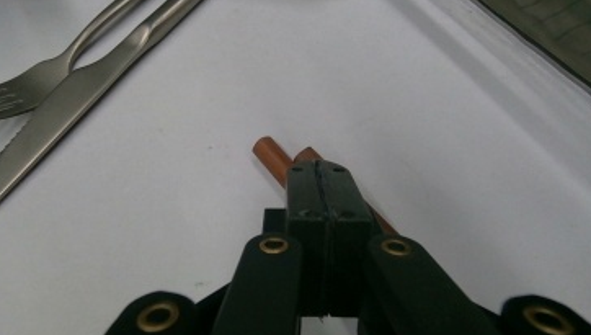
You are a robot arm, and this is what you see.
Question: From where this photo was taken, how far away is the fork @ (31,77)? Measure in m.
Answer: approximately 0.146 m

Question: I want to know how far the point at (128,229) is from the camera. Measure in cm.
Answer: approximately 11.7 cm

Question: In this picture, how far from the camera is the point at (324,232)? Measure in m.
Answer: approximately 0.071 m

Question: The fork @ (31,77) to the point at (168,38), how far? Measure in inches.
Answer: approximately 2.4 in

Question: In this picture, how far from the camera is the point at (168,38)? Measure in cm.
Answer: approximately 15.6 cm

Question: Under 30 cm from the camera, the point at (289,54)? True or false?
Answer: true

